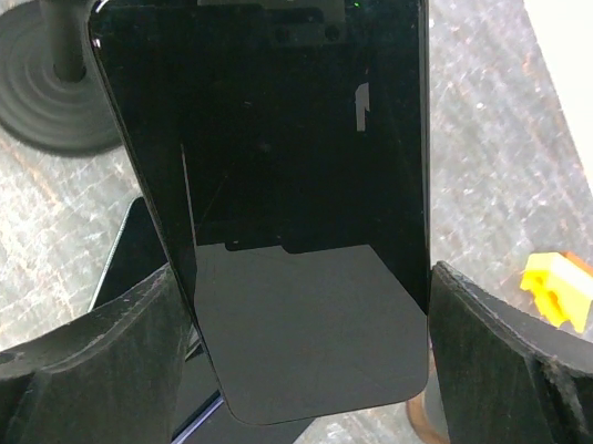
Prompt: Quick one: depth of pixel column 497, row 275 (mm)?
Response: 473mm

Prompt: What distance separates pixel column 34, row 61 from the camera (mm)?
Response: 324mm

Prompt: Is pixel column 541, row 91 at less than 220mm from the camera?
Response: no

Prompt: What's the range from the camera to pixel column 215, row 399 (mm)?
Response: 345mm

